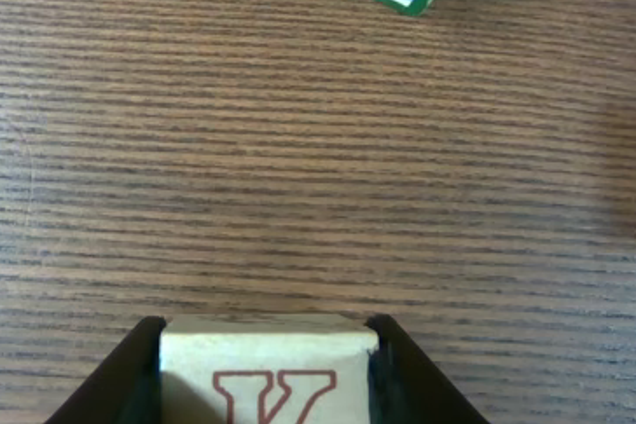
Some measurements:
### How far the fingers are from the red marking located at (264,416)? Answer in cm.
1.8

